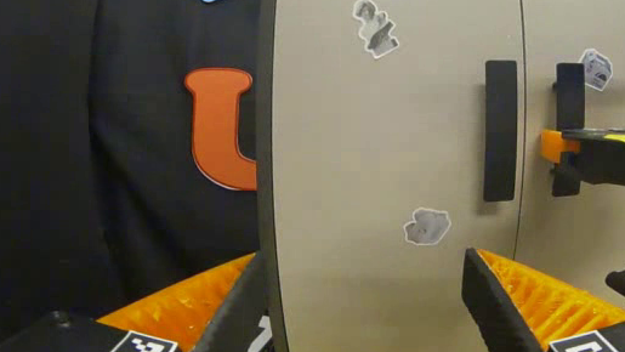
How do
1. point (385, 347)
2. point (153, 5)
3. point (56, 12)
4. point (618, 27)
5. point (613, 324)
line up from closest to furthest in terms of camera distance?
1. point (613, 324)
2. point (618, 27)
3. point (385, 347)
4. point (56, 12)
5. point (153, 5)

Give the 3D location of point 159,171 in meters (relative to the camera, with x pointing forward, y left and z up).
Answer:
(0.810, 0.335, -0.004)

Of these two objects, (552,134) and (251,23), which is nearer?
(552,134)

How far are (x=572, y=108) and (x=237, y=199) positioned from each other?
0.665m

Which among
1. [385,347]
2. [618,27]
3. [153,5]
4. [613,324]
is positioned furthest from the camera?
[153,5]

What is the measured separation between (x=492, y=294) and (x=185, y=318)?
0.321 feet

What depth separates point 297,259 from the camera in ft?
1.275

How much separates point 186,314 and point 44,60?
2.461 ft

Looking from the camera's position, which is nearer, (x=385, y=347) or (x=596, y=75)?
(x=596, y=75)

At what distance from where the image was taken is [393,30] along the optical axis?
1.050ft

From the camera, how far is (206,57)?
77.0 centimetres

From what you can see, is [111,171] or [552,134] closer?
[552,134]

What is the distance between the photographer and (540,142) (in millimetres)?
321

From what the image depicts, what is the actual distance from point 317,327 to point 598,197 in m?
0.338

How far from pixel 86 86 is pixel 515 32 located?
0.819m

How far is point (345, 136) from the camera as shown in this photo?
0.349 m

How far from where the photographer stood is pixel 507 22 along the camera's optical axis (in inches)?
11.87

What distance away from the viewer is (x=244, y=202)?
81.2 cm

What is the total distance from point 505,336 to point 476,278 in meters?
0.044

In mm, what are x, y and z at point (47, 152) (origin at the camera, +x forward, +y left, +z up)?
(649, 531, 14)

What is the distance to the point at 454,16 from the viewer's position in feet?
1.012

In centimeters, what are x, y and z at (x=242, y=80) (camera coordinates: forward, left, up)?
(75.9, 14.7, 21.3)

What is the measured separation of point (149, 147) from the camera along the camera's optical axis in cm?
79.8
